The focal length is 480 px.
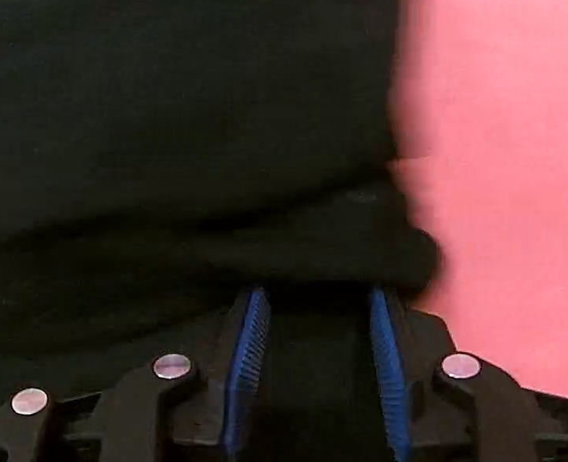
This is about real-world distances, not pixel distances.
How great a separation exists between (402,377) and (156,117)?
83 mm

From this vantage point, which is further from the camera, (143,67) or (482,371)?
(143,67)

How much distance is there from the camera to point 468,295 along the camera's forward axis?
0.436ft

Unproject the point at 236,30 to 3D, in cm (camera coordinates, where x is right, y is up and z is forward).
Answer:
(-1.4, 5.5, 12.5)

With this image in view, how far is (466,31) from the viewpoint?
162 mm

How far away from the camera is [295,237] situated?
0.382 feet

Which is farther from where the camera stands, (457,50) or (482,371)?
(457,50)

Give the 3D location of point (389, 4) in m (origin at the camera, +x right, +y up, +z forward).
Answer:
(0.033, 0.071, 0.137)

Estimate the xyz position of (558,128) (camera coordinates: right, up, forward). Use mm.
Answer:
(98, 34, 150)

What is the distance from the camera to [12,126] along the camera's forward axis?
118 millimetres

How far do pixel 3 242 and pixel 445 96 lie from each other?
0.472 feet

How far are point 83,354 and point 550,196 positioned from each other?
0.148m

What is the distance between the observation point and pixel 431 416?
2.85 inches

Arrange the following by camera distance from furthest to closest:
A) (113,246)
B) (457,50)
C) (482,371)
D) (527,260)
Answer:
(457,50)
(527,260)
(113,246)
(482,371)

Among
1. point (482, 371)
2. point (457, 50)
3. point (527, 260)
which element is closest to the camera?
point (482, 371)

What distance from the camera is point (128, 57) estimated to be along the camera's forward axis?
121 millimetres

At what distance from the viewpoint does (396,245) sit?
11.9 centimetres

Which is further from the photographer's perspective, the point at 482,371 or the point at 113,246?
the point at 113,246

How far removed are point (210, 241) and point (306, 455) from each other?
0.187 feet

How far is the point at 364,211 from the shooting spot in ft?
0.394

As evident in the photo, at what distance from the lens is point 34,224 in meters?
0.112

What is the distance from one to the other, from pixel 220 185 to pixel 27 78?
7.0 centimetres
